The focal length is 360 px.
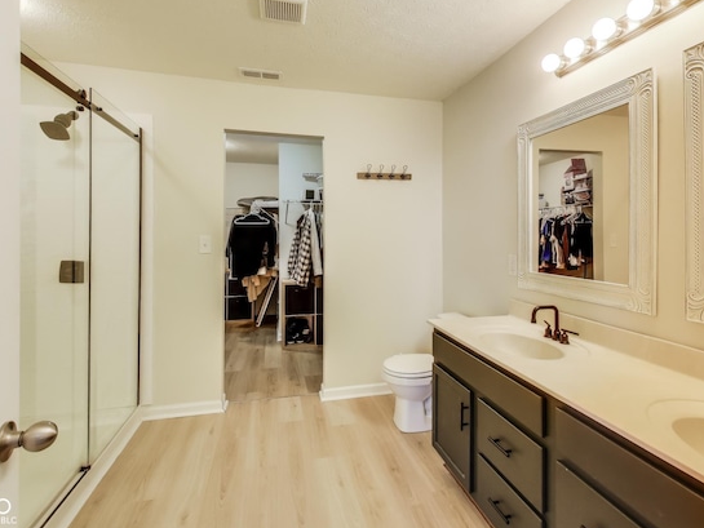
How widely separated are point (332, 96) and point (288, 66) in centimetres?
47

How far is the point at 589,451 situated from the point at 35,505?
2084 millimetres

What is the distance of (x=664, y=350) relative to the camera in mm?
1253

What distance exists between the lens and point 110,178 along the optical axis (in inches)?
87.4

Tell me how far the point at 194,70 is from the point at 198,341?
1.88 m

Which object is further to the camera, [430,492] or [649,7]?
[430,492]

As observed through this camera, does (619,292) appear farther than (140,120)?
No

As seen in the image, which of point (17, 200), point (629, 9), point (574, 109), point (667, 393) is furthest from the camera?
point (574, 109)

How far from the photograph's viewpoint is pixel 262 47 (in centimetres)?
217

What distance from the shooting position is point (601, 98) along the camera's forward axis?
1.51m

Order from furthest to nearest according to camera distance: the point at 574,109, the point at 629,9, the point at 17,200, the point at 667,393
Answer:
the point at 574,109, the point at 629,9, the point at 667,393, the point at 17,200

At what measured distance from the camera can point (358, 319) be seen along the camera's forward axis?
2.91m

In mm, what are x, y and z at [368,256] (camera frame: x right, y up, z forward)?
(141, 65, 2904)

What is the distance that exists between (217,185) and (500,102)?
78.8 inches

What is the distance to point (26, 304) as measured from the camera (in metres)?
1.55

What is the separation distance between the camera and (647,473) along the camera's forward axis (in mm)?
810

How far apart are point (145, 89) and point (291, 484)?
8.69ft

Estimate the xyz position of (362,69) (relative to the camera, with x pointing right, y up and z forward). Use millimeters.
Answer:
(74, 1317, 2417)

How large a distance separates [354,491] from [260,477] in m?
0.51

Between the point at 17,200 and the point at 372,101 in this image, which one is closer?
the point at 17,200

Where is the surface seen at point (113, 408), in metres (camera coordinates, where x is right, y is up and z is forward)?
(-1.42, -0.86, 2.25)

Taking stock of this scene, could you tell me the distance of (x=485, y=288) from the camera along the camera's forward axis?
2.41 meters

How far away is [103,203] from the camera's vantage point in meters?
2.15
